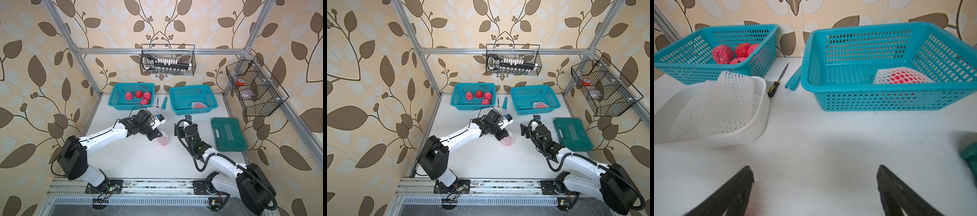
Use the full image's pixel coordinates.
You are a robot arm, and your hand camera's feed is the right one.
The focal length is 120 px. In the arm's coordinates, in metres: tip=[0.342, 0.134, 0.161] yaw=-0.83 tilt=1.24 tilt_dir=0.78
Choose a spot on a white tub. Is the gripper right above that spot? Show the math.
White tub: at (764, 100)
Going straight down, the gripper lands at: (822, 205)
Gap right in the image: about -0.124 m
Gap up in the image: about 0.172 m
Image right, in the arm's axes = (cos(yaw), sin(yaw)) = (cos(-0.83), sin(-0.83)) = (0.675, -0.738)
Image up, in the arm's axes = (-sin(yaw), cos(yaw)) = (0.738, 0.675)
Move = gap right * image right + gap up * image up = -0.124 * (0.675, -0.738) + 0.172 * (0.738, 0.675) = (0.043, 0.208) m
New position = tip + move = (0.342, 0.134) + (0.043, 0.208) = (0.385, 0.342) m
Distance to move = sqrt(0.043^2 + 0.208^2) = 0.212 m
Lined up (within 0.02 m)? 0.212 >= 0.02, so no
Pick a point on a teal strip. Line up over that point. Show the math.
Teal strip: at (794, 79)
Going straight down, the gripper lands at: (822, 205)
Gap right in the image: about -0.075 m
Gap up in the image: about 0.292 m
Image right, in the arm's axes = (cos(yaw), sin(yaw)) = (cos(-0.83), sin(-0.83)) = (0.675, -0.738)
Image up, in the arm's axes = (-sin(yaw), cos(yaw)) = (0.738, 0.675)
Move = gap right * image right + gap up * image up = -0.075 * (0.675, -0.738) + 0.292 * (0.738, 0.675) = (0.165, 0.252) m
New position = tip + move = (0.342, 0.134) + (0.165, 0.252) = (0.507, 0.386) m
Distance to move = sqrt(0.165^2 + 0.252^2) = 0.301 m
Already lined up (within 0.02 m)? 0.301 >= 0.02, so no
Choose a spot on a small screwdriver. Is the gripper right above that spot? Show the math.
Small screwdriver: at (776, 82)
Going straight down, the gripper lands at: (822, 205)
Gap right in the image: about -0.132 m
Gap up in the image: about 0.289 m
Image right, in the arm's axes = (cos(yaw), sin(yaw)) = (cos(-0.83), sin(-0.83)) = (0.675, -0.738)
Image up, in the arm's axes = (-sin(yaw), cos(yaw)) = (0.738, 0.675)
Move = gap right * image right + gap up * image up = -0.132 * (0.675, -0.738) + 0.289 * (0.738, 0.675) = (0.124, 0.292) m
New position = tip + move = (0.342, 0.134) + (0.124, 0.292) = (0.466, 0.426) m
Distance to move = sqrt(0.124^2 + 0.292^2) = 0.317 m
Lined up (within 0.02 m)? 0.317 >= 0.02, so no
